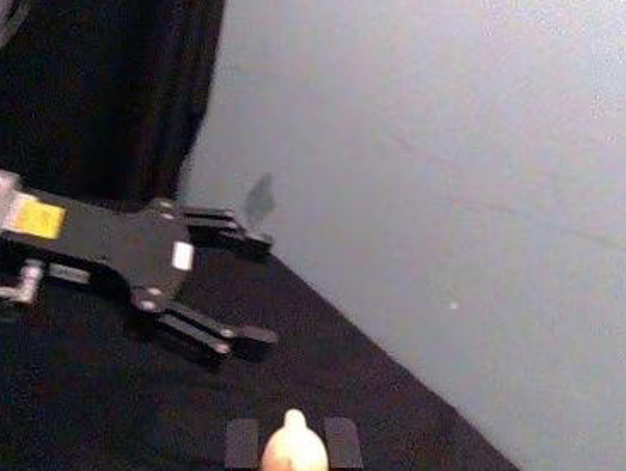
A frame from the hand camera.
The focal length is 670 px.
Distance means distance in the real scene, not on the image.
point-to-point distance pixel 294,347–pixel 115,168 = 532 mm
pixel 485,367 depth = 548 mm
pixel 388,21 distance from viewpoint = 655 mm
